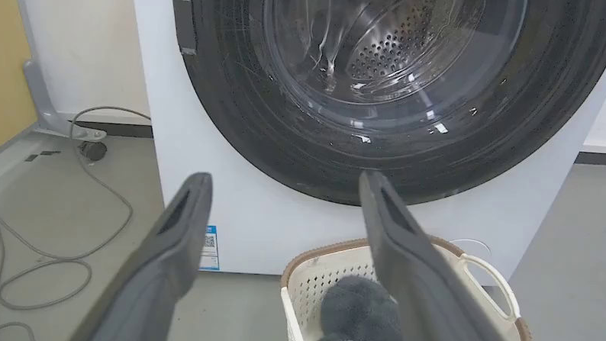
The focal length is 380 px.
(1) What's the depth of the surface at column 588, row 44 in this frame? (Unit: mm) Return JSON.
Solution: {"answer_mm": 413}
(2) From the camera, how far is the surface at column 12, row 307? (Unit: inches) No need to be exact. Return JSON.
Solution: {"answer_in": 25}
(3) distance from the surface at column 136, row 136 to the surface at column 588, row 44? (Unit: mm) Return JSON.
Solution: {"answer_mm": 1112}
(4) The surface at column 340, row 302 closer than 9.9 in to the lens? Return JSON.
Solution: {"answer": false}
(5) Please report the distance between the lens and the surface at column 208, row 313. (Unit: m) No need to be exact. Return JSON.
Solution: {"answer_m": 0.65}
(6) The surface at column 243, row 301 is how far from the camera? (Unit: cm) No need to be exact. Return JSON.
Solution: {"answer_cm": 67}
